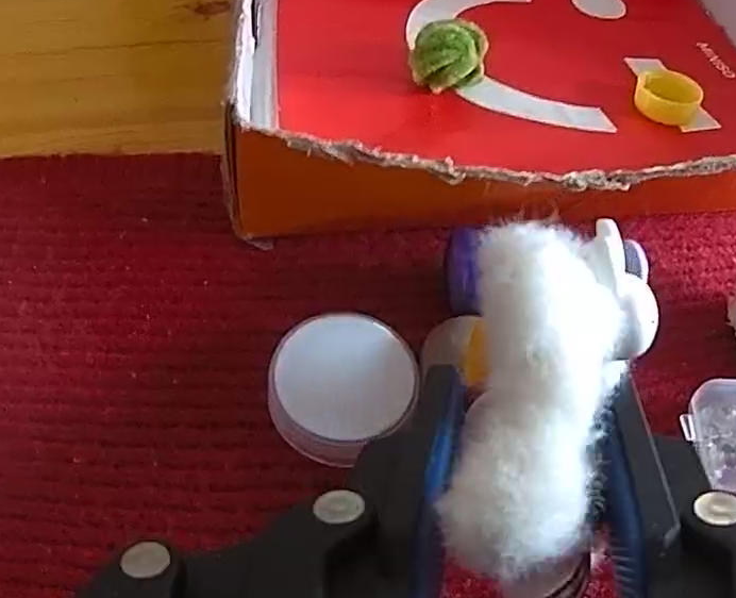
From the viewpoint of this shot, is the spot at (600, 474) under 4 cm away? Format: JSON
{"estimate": false}
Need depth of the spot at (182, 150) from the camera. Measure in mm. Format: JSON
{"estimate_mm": 229}
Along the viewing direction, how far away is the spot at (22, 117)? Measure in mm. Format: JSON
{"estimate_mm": 237}
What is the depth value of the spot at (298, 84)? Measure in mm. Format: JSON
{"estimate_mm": 250}
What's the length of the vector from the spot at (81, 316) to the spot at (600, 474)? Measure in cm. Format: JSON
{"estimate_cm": 15.1}
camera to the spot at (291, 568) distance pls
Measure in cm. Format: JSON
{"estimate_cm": 7.4}
